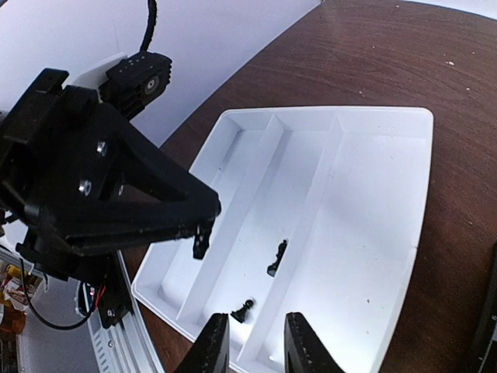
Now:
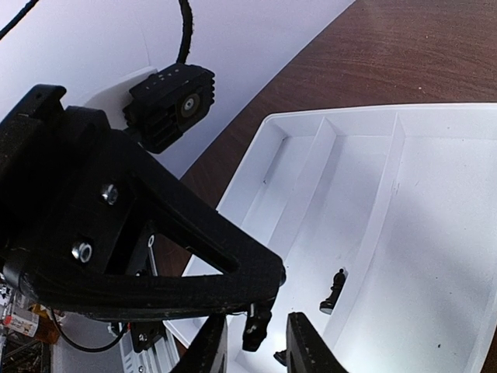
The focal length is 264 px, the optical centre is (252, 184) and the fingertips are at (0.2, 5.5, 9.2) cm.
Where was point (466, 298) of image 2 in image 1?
[389, 262]
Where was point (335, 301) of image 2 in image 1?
[278, 265]
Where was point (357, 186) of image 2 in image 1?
[299, 171]
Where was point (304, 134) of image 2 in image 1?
[255, 128]
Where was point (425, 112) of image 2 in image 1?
[359, 113]
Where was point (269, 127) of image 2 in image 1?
[225, 120]
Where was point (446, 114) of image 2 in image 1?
[376, 116]
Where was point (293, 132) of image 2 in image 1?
[246, 126]
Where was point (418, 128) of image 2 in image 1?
[353, 126]
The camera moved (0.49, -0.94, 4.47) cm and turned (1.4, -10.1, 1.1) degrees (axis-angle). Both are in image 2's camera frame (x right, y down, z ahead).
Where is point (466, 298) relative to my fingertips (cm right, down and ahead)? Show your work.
Same point in image 1: (389, 262)
Lens distortion: too large to triangulate
Estimated depth ≈ 12.5 cm
Right of the camera ≈ 14.4 cm
Down from the camera ≈ 7.7 cm
Offset = (right, down, depth) − fingertips = (14.4, 7.7, 12.5) − (0.2, 5.5, 9.2) = (14.2, 2.2, 3.3) cm
Between the fingers? no
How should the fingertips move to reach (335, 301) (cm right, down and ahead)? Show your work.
Same point in image 1: (278, 265)
Lens distortion: too large to triangulate
Estimated depth ≈ 17.7 cm
Right of the camera ≈ 6.2 cm
Down from the camera ≈ 8.7 cm
Offset = (right, down, depth) − fingertips = (6.2, 8.7, 17.7) − (0.2, 5.5, 9.2) = (6.0, 3.2, 8.5) cm
Between the fingers? no
